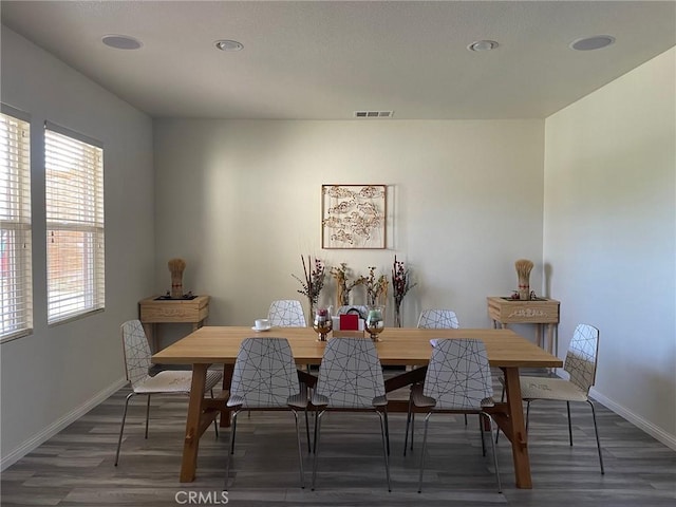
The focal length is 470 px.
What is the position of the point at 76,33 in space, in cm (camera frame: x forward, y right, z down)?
(291, -163, -137)

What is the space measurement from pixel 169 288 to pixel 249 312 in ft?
3.02

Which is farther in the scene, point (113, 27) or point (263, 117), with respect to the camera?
point (263, 117)

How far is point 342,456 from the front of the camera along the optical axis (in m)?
2.99

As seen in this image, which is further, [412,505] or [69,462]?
[69,462]

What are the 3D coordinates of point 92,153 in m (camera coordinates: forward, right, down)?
(3.89, -2.05, -0.83)

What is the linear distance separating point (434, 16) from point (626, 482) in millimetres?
2889

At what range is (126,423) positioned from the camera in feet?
11.5

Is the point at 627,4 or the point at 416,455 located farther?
the point at 416,455

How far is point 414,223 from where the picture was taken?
5145mm

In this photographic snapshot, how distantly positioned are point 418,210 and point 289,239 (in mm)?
1455

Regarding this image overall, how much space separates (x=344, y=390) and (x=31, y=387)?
6.84ft

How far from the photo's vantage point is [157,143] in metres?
5.10

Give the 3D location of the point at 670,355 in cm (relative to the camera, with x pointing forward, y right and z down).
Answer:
(316, 225, 69)

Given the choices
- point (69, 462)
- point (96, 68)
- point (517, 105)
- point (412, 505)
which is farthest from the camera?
point (517, 105)

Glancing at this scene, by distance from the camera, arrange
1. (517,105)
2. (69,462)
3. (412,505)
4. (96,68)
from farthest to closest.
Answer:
(517,105)
(96,68)
(69,462)
(412,505)

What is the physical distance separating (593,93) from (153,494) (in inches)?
179

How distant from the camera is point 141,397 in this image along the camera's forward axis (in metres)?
4.10

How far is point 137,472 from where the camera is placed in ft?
9.12

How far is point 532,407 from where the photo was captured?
12.9ft

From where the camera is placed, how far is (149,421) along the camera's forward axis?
354 centimetres

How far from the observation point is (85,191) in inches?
149

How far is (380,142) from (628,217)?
2514mm
